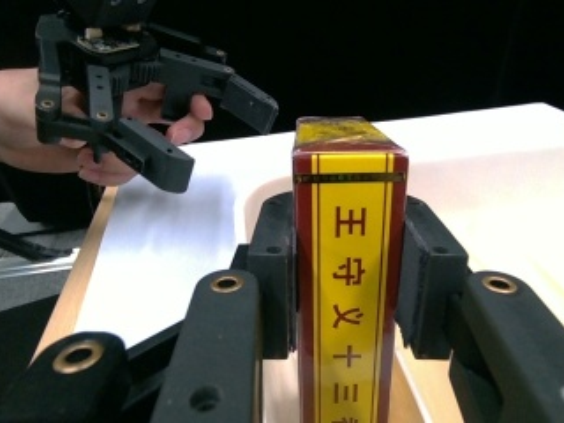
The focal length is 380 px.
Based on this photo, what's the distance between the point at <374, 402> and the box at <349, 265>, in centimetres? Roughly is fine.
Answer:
5 cm
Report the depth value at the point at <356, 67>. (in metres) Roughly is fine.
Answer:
1.07 m
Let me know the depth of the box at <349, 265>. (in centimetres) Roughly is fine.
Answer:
9 cm
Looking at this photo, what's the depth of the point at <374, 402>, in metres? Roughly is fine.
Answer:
0.11 m
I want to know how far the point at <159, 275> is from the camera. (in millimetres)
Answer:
252 mm
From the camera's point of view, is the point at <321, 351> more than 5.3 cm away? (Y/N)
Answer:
Y
